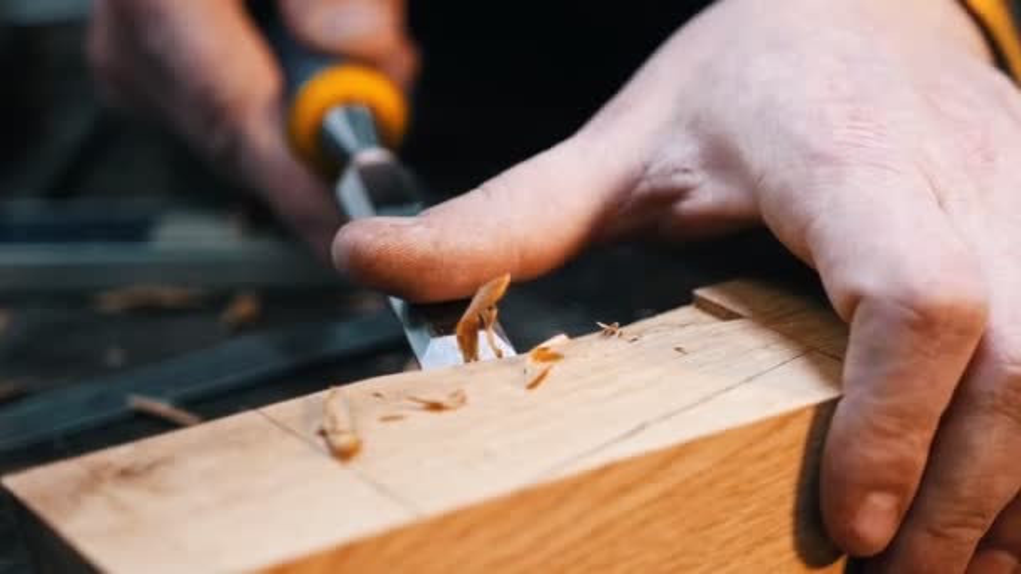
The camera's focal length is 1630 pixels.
<question>Find the distance between the metal chisel blade at (398, 200) and the camera. Use m.</question>
<answer>0.376 meters</answer>
<question>Find the distance between the surface at (304, 247) and the camera. Use m.</question>
<answer>0.511 meters</answer>
<question>Find the distance between the surface at (778, 111) and the camera. Use m.</question>
<answer>0.318 meters</answer>
